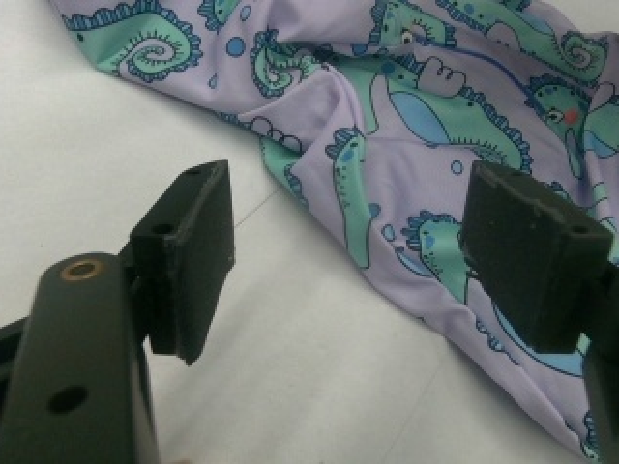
Prompt: Let me check the distance from the spot at pixel column 271, row 200 to the spot at pixel column 320, row 277. (Unit: mm) Just the number.
Response: 37

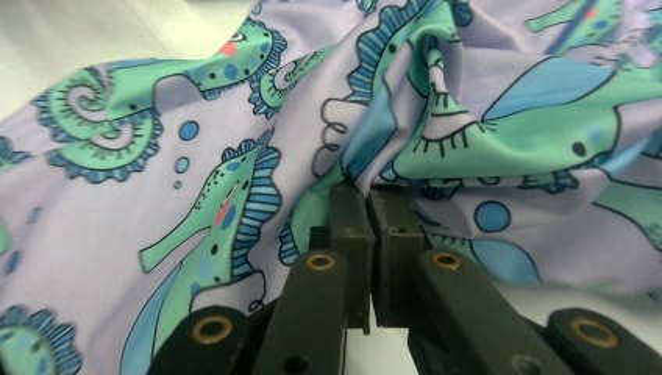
Prompt: Let me check the distance from the spot at pixel column 441, row 216 to the spot at pixel column 363, row 149. (Unit: mm) Just the number.
Response: 31

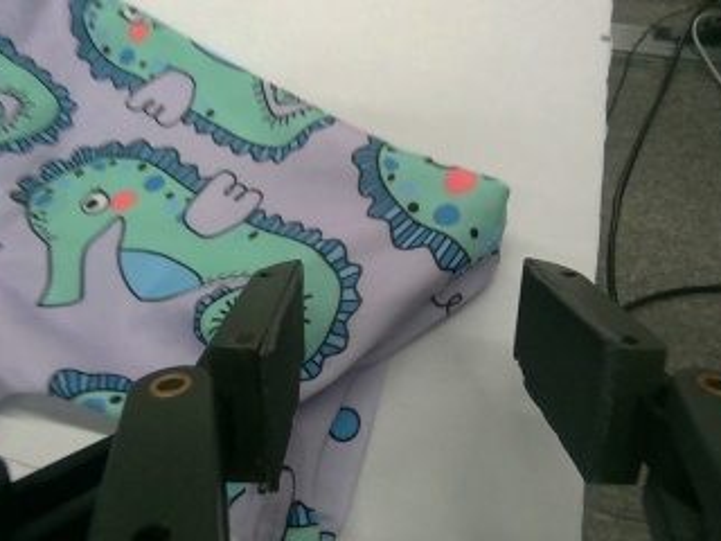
Prompt: Let me check the distance from the spot at pixel column 291, row 336 to the spot at pixel column 309, row 152. (Unit: mm) Just the number.
Response: 83

